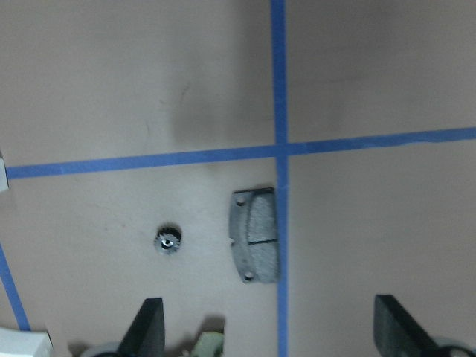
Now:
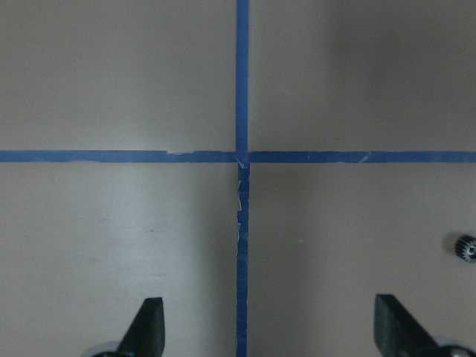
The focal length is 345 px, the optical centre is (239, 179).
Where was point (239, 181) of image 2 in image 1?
out of view
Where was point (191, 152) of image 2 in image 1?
[463, 129]
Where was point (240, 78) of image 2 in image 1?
out of view
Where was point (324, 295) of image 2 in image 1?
out of view
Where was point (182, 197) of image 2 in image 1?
[446, 171]
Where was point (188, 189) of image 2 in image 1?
[453, 164]
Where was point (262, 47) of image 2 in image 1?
out of view
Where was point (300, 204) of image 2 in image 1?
out of view
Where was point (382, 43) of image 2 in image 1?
out of view
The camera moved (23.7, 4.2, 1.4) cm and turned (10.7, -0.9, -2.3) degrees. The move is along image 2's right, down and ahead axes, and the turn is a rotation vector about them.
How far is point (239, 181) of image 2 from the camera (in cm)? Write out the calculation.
In image 1: out of view, so can't triangulate
Depth ~ 28.6 cm
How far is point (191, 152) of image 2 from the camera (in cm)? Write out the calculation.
In image 1: (463, 129)
Lens distortion: small
With the camera's turn undone = (463, 129) rotated by (-10.7, 0.9, 2.3) degrees = (470, 203)
Parallax in x = 470 - 191 = 279 px
Pixels from centre = 470 - 239 = 231 px
Depth = (focal length * move right - pixels from centre * move ahead) / parallax = (345 * 23.7 - 231 * 1.4) / 279 = (8176.5 - 323.4) / 279 = 7853.1 / 279 = 28.1 cm
